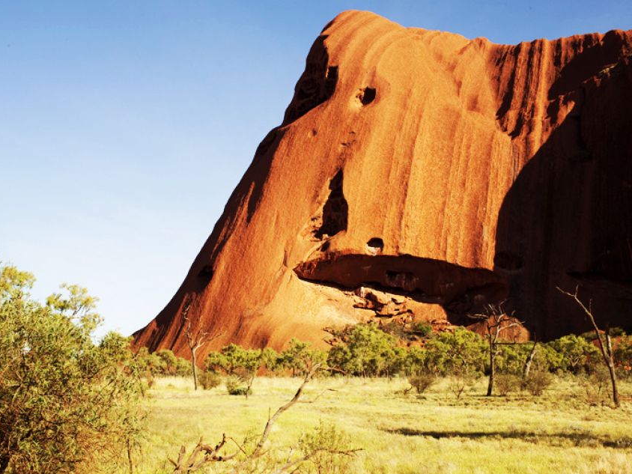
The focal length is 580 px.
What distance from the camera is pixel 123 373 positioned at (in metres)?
7.32

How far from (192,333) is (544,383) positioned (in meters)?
31.4

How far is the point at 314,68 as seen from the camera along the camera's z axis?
64750 millimetres

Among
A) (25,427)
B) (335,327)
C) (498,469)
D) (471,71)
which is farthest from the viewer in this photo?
(471,71)

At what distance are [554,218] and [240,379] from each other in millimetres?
35623

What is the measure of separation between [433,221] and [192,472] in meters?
49.2

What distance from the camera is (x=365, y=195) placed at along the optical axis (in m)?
53.1

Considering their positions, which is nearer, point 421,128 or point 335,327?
point 335,327

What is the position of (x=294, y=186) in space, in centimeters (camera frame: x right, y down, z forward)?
(-198, -473, 5430)

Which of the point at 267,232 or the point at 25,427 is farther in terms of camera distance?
the point at 267,232

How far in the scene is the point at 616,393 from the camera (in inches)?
733

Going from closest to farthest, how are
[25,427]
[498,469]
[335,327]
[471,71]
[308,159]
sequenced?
[25,427] < [498,469] < [335,327] < [308,159] < [471,71]

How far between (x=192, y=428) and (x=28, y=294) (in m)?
7.78

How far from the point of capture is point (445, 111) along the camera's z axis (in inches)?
2315

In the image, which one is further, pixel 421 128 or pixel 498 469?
pixel 421 128

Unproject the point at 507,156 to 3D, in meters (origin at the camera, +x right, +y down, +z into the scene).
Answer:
(18.68, -7.82, 57.21)

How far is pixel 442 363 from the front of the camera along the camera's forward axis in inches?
1370

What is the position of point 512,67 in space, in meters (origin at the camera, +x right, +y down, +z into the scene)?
(22.61, -19.47, 67.43)

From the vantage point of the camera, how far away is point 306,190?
53.8 metres

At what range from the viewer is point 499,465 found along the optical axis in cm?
954

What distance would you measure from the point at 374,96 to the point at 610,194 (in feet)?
77.4

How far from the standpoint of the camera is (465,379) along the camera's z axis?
3116cm

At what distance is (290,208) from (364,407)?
34.3 metres
